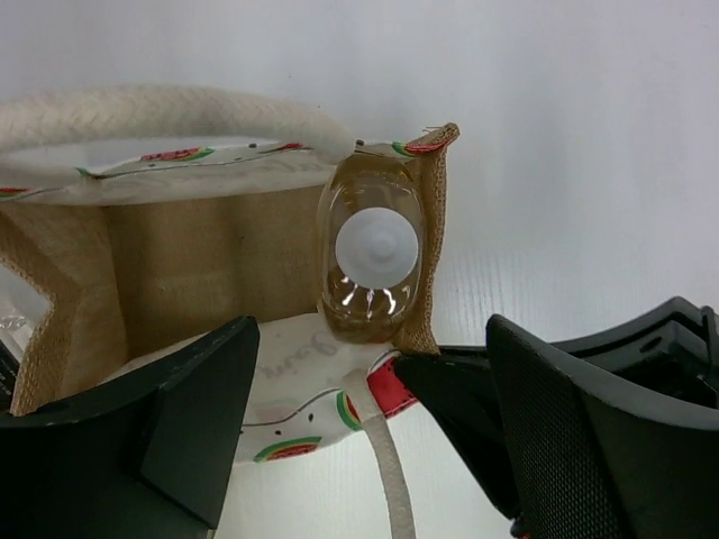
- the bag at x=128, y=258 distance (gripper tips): 238 mm
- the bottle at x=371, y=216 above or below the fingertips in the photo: above
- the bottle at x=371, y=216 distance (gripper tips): 38 mm
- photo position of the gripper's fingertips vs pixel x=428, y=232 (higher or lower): lower
